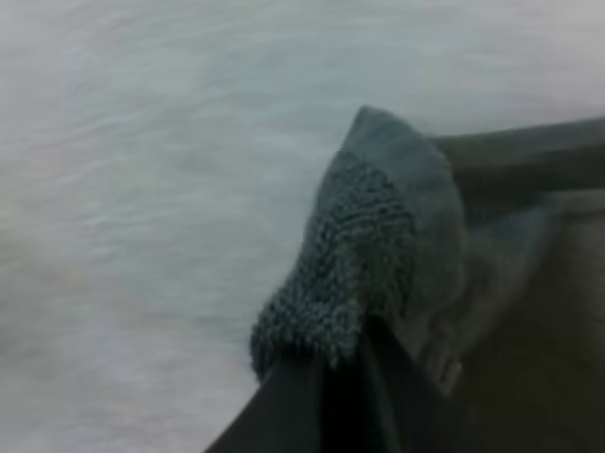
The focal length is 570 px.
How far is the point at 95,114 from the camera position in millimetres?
305

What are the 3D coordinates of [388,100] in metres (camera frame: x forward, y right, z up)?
(0.275, 0.038, 0.064)

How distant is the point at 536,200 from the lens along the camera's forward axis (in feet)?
0.842

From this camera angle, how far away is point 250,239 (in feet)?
0.920

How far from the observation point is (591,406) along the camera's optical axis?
0.818 feet

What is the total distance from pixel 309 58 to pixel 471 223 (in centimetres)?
11.2

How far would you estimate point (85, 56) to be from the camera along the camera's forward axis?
310mm

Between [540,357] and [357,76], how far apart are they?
6.05 inches

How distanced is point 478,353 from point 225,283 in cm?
12.2

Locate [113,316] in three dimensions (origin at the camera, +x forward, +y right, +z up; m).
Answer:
(0.291, -0.098, -0.041)

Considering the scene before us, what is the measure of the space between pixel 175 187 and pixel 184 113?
3.8 centimetres

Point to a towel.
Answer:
(364, 256)

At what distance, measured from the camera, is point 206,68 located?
0.969 ft

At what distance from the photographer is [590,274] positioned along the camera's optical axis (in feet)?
0.825

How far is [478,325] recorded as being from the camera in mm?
256
